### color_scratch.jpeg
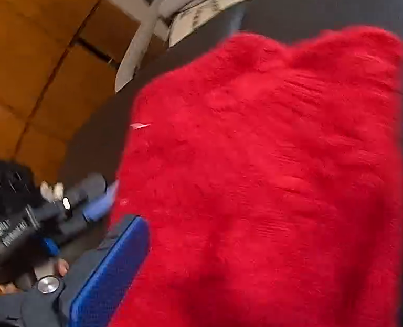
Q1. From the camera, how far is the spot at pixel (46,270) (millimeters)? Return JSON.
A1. {"answer_mm": 309}

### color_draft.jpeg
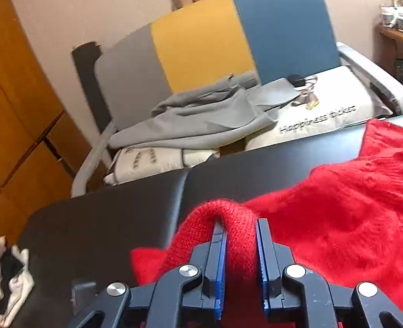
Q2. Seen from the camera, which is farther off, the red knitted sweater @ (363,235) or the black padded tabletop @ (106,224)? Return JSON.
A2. {"answer": "black padded tabletop"}

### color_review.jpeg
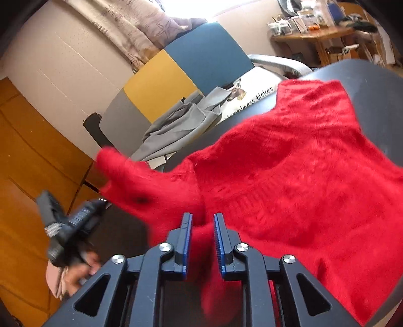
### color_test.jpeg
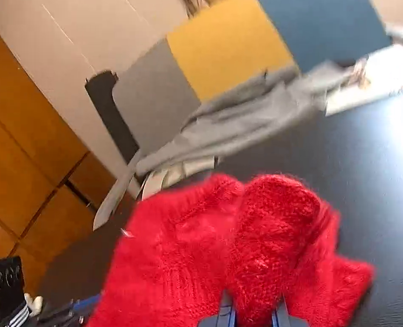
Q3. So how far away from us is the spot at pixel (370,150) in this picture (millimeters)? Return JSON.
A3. {"answer_mm": 268}

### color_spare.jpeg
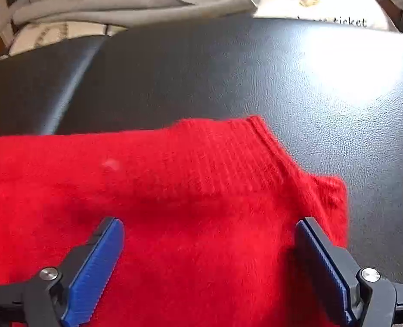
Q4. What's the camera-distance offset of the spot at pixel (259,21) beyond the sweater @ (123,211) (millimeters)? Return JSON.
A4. {"answer_mm": 164}

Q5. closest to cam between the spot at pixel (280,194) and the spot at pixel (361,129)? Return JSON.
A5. {"answer": "spot at pixel (280,194)"}

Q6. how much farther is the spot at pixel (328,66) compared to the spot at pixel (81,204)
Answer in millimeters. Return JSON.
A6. {"answer_mm": 101}

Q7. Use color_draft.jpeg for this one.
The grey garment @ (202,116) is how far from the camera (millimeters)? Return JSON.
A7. {"answer_mm": 883}

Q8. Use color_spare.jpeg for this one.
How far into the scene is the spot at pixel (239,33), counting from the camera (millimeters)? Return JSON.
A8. {"answer_mm": 282}

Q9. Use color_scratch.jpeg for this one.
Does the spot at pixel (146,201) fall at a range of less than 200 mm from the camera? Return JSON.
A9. {"answer": false}

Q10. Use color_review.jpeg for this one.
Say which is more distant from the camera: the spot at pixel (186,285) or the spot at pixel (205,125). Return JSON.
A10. {"answer": "spot at pixel (205,125)"}

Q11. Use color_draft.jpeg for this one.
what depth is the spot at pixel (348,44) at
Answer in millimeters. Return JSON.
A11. {"answer_mm": 1006}

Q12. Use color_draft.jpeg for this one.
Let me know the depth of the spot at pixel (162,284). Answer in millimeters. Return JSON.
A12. {"answer_mm": 74}

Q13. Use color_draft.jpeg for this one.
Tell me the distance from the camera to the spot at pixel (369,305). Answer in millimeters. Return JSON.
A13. {"answer_mm": 49}

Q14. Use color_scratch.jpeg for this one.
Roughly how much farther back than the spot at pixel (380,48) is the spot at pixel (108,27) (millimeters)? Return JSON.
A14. {"answer_mm": 1313}

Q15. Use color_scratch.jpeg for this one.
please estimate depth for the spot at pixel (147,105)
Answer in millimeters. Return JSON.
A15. {"answer_mm": 289}

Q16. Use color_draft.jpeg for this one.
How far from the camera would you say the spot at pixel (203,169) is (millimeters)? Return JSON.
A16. {"answer_mm": 590}

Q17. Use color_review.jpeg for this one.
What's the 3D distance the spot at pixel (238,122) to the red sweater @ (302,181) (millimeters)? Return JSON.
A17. {"answer_mm": 262}

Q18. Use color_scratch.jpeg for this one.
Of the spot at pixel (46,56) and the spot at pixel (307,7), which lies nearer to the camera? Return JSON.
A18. {"answer": "spot at pixel (307,7)"}

